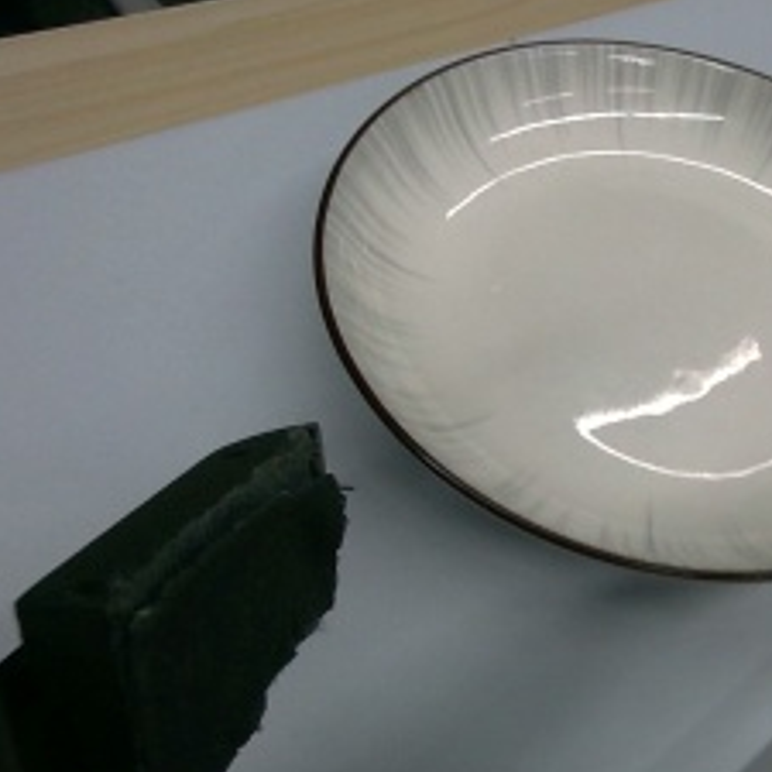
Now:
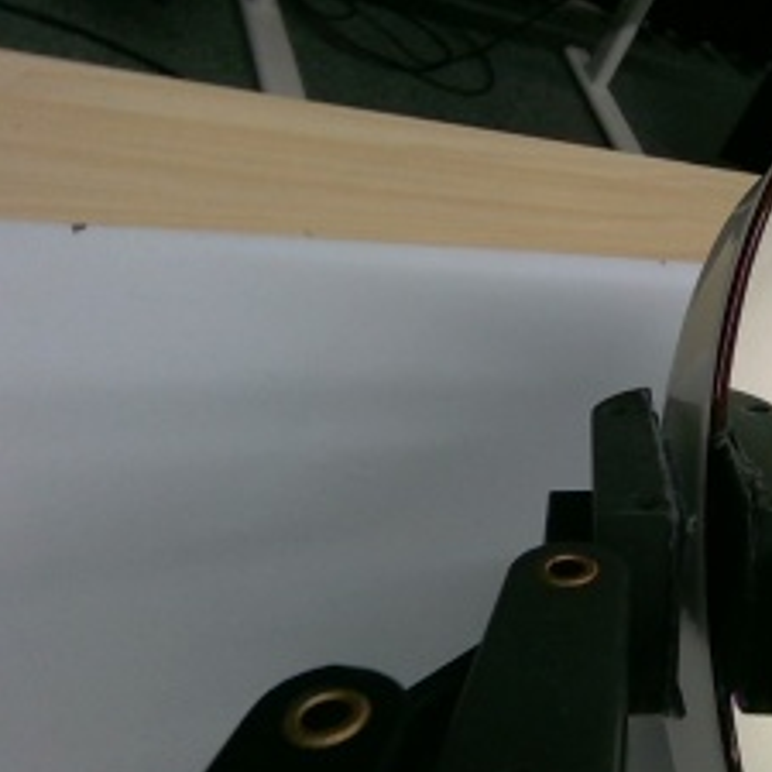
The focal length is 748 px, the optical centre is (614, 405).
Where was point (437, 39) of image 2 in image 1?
out of view
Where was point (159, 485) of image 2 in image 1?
[42, 413]
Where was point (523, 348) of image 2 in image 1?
hidden
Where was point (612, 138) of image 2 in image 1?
out of view
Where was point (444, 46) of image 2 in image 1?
out of view
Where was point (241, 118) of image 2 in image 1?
[28, 63]
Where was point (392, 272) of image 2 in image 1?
[218, 149]
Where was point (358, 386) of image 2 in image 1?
[214, 265]
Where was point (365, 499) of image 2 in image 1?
[251, 363]
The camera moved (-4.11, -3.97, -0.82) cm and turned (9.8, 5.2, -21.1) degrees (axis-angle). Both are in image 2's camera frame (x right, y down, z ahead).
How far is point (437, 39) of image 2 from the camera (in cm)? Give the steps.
Match in image 1: out of view, so can't triangulate
Depth ≈ 167.8 cm
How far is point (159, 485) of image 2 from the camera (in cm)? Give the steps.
Match in image 1: (42, 413)
Lens distortion: small
Without the rotation = (42, 413) rotated by (-9.8, -5.2, 21.1) degrees = (-52, 309)
Parallax in x = -52 − 159 = -211 px
Pixels from centre = -52 − 614 = -666 px
Depth = (focal length × move right − pixels from centre × move ahead) ÷ parallax = (748 × (-4.11) − (-666) × (-0.82)) ÷ (-211) = (-3074.28 − 546.12) ÷ (-211) = -3620.4 ÷ (-211) = 17.2 cm
